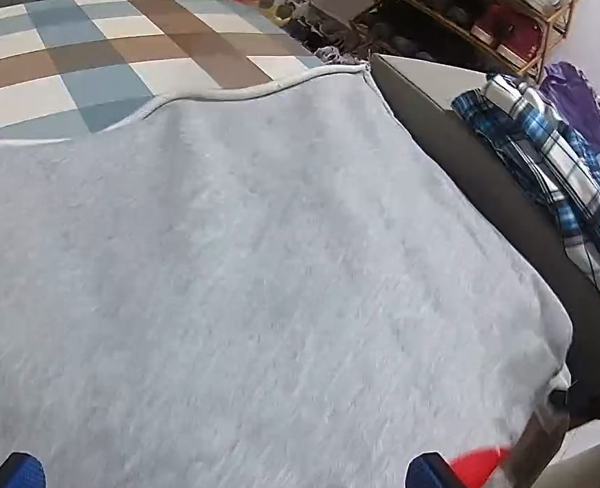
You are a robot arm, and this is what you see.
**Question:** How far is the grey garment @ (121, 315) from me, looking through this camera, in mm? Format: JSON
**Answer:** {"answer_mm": 150}

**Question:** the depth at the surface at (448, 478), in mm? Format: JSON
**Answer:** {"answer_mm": 98}

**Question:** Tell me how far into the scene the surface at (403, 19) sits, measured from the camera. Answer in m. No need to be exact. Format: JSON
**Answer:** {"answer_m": 1.31}

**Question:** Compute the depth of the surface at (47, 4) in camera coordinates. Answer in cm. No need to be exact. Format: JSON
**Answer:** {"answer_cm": 38}

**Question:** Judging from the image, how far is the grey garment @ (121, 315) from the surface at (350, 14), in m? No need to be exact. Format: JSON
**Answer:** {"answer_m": 1.78}

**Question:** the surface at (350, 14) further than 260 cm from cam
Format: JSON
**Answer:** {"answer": false}

